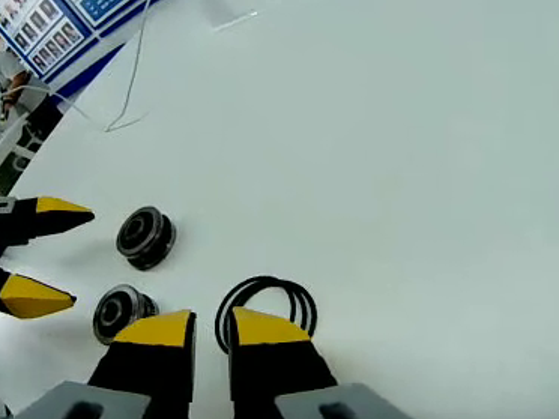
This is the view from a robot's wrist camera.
### Which object lies further away from the lens, the surface at (274, 278) or the surface at (394, 44)?
the surface at (394, 44)

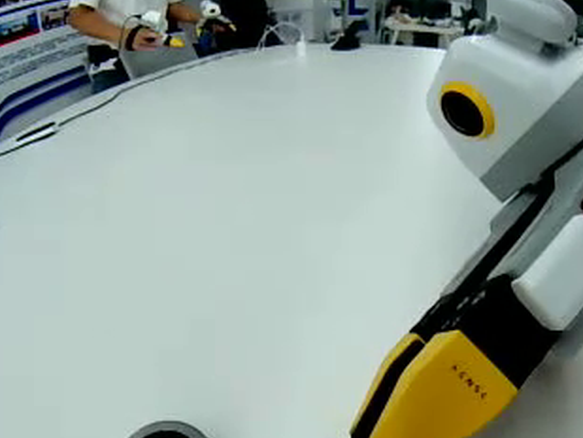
### Which object lies further away from the lens, the surface at (257, 210) or the surface at (517, 182)?
the surface at (257, 210)

